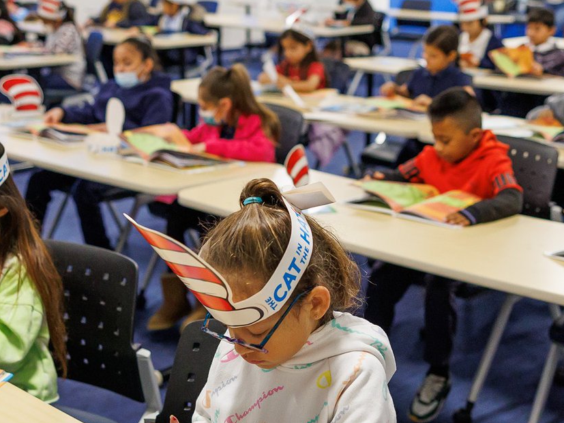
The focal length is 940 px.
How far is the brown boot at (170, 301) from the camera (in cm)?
360.9
